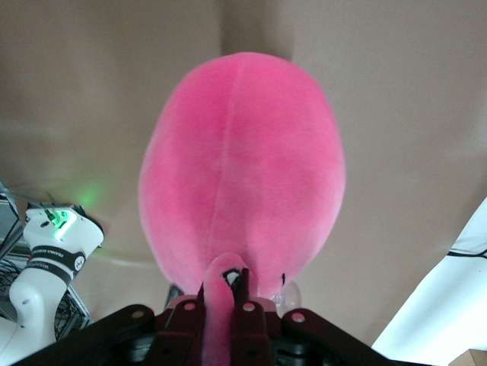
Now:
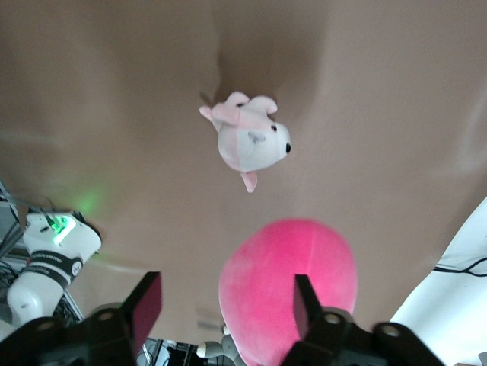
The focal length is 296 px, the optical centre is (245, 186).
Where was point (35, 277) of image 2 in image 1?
[36, 272]
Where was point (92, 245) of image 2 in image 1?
[94, 239]
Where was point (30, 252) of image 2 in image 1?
[31, 248]
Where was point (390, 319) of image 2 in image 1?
[401, 307]
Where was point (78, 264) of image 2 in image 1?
[81, 258]
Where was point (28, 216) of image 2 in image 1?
[28, 212]
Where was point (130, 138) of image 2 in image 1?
[129, 126]
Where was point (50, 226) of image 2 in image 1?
[50, 220]
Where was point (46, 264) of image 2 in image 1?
[48, 260]
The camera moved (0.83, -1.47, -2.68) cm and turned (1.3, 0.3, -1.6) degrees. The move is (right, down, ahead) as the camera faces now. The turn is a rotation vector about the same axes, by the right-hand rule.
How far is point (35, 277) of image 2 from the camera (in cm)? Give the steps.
Match in image 1: (36, 272)
Lens distortion: small
With the camera's turn undone = (36, 272) rotated by (-1.3, -0.3, 1.6) degrees = (30, 274)
Shift in x = 30 - 35 = -5 px, too small to triangulate
Estimated depth ≈ 72.8 cm
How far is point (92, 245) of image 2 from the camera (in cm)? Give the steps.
Match in image 1: (94, 239)
Lens distortion: small
With the camera's turn undone = (94, 239) rotated by (-1.3, -0.3, 1.6) degrees = (90, 242)
Shift in y = 242 - 245 = -3 px, too small to triangulate
Estimated depth ≈ 88.5 cm
